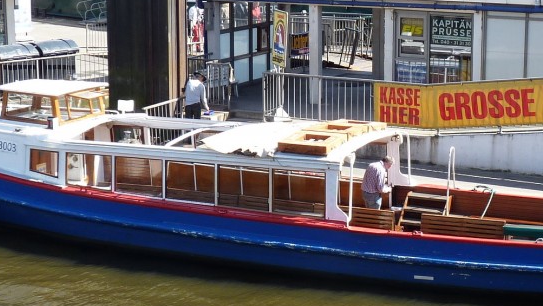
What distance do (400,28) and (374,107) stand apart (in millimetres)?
3265

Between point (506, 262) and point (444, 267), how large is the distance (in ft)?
3.01

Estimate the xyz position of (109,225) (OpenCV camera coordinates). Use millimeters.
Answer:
(-2562, 1147, 16362)

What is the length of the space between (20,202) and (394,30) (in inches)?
357

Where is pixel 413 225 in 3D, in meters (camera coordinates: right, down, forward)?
(2.22, 1.14, 15.38)

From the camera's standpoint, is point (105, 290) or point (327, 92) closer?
point (105, 290)

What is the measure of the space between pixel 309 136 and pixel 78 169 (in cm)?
421

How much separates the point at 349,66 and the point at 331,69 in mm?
849

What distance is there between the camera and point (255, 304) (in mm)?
14456

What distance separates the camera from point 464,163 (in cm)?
1853

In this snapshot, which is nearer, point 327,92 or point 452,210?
point 452,210

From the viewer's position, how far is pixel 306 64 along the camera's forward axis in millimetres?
26205

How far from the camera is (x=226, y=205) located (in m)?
16.1

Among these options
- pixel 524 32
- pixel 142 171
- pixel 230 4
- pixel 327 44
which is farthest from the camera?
pixel 327 44

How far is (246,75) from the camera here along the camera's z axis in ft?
83.6

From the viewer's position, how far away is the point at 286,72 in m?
21.9

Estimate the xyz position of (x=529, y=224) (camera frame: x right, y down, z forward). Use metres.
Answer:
(3.94, 1.11, 14.84)

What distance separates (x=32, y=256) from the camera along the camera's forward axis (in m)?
16.7

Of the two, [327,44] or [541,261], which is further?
[327,44]

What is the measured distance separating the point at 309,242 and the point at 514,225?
10.0ft

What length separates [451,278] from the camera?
1419cm

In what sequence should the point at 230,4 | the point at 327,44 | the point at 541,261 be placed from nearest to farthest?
the point at 541,261 → the point at 230,4 → the point at 327,44

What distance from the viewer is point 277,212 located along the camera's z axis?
1540cm
